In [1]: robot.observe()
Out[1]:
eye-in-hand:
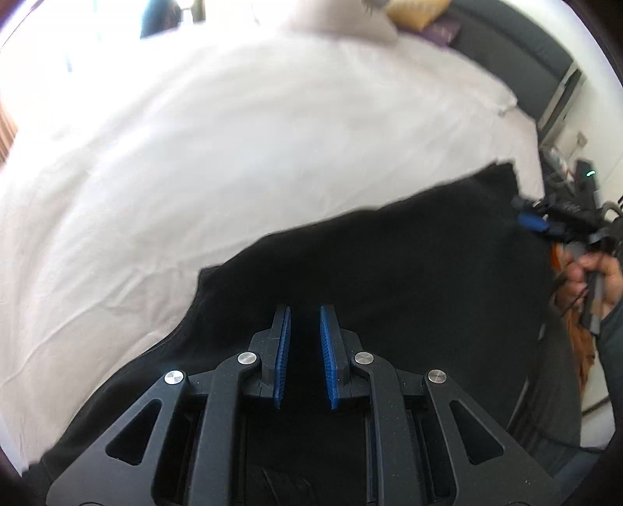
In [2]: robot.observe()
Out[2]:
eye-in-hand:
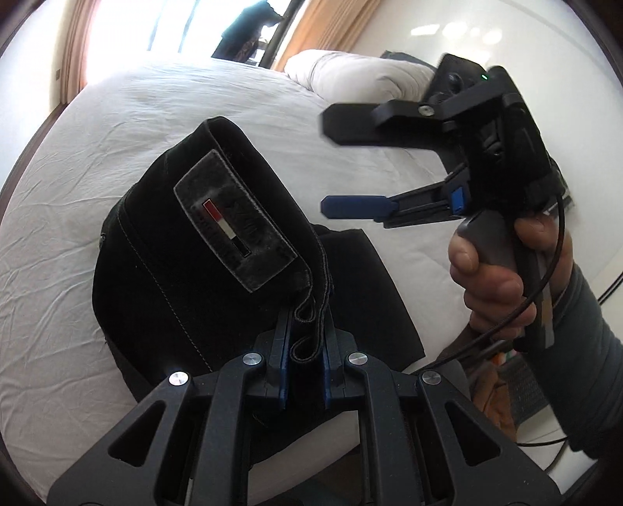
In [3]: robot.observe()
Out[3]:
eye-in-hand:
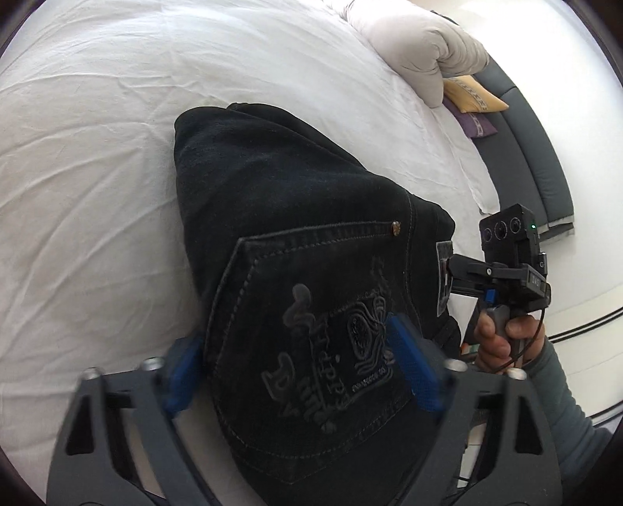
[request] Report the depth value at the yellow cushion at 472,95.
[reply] around 1002 mm
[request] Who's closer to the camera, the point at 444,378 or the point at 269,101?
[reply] the point at 444,378
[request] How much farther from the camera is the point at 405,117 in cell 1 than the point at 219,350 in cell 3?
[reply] 330 mm
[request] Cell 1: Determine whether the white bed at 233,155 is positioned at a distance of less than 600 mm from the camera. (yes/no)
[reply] yes
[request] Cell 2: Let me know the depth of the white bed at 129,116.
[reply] around 403 mm
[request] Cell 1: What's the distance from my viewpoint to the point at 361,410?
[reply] around 64 mm
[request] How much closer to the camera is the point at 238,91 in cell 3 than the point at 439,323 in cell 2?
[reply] 269 mm
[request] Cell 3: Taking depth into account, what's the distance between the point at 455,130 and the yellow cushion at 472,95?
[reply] around 488 mm
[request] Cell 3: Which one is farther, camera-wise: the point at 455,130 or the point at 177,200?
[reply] the point at 455,130
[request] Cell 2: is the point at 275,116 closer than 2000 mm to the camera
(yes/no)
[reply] yes
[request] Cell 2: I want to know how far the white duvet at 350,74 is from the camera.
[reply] around 897 mm
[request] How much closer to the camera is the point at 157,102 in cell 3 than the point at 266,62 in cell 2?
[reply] 2016 mm
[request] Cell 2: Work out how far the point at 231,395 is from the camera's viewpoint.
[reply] around 60 mm
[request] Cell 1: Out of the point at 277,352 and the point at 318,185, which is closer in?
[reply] the point at 277,352
